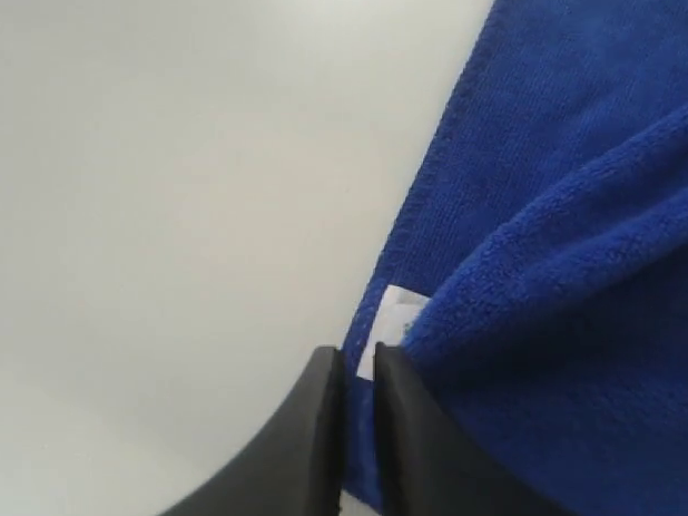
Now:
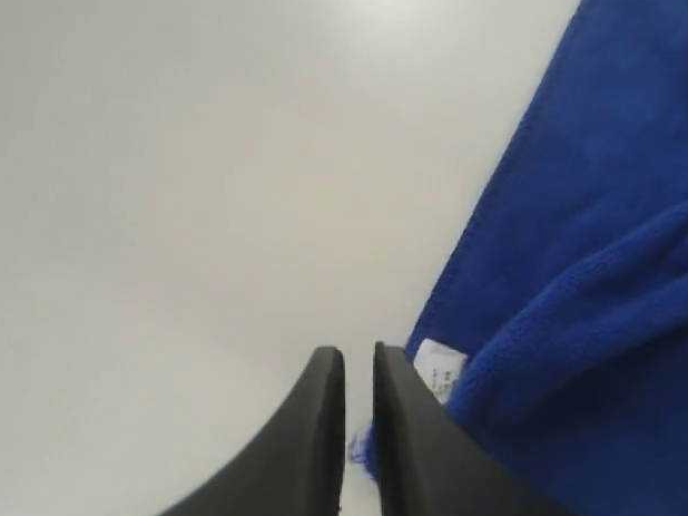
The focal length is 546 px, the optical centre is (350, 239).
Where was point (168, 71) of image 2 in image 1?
out of view
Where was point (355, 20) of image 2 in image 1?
out of view
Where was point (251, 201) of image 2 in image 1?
[149, 121]
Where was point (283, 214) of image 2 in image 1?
[193, 136]
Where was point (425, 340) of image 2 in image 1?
[389, 287]
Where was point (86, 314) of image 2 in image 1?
out of view
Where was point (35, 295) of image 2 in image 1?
out of view
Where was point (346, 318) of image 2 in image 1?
[285, 266]
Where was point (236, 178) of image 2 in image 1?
[128, 92]
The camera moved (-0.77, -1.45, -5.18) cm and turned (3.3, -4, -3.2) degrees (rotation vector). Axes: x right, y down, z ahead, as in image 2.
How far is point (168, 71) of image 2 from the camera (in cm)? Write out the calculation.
Match in image 1: out of view, so can't triangulate
Depth ≈ 25.7 cm
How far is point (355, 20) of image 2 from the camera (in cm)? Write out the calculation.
Match in image 1: out of view, so can't triangulate
Depth ≈ 25.2 cm
